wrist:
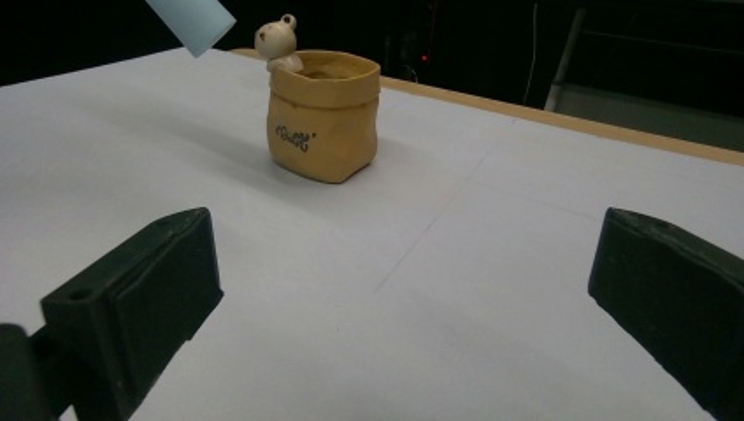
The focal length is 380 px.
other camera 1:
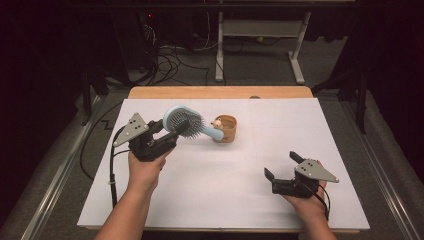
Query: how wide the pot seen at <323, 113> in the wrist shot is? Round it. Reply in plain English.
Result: To grasp the pot seen at <323, 113> in the wrist shot, the gripper must open about 8 cm.
